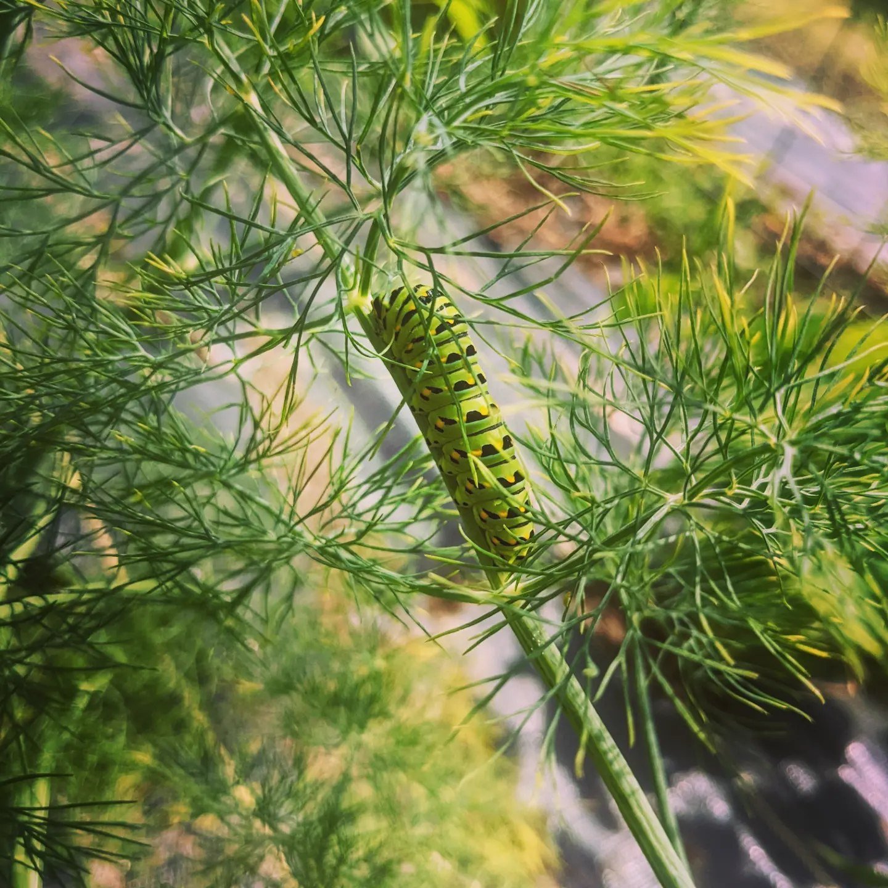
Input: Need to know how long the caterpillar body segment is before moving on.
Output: 4.0 centimeters
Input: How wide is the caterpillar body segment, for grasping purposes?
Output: 1.0 centimeters
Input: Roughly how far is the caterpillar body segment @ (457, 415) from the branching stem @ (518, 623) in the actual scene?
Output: 3.0 centimeters
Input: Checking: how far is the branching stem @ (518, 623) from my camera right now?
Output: 12.8 centimeters
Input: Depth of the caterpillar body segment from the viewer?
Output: 12.4 centimeters
